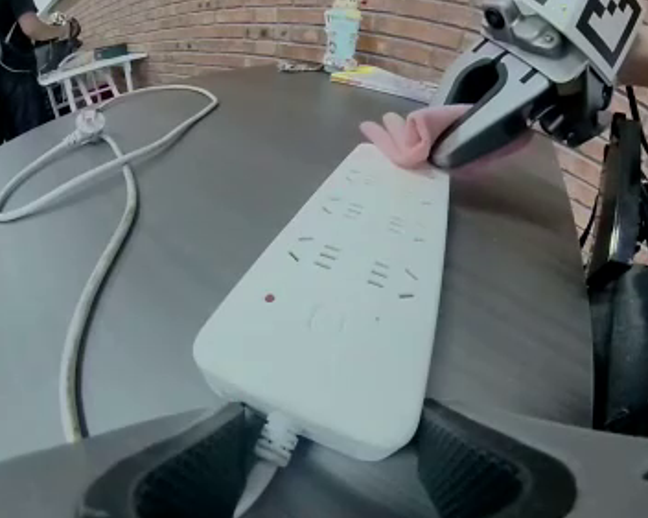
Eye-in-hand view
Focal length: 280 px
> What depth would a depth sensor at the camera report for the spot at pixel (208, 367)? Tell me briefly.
The depth at the spot at pixel (208, 367) is 4.1 inches.
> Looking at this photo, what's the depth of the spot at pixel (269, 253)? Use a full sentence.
Along the camera's viewing axis, the spot at pixel (269, 253) is 5.2 inches out.
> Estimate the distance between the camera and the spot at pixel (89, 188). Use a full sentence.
The spot at pixel (89, 188) is at a depth of 8.5 inches.
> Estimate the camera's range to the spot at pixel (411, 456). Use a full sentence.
The distance from the camera to the spot at pixel (411, 456) is 3.8 inches.
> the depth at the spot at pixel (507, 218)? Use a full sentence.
Along the camera's viewing axis, the spot at pixel (507, 218) is 9.1 inches out.
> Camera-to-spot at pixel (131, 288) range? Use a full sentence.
The distance between the lens and the spot at pixel (131, 288) is 5.7 inches.
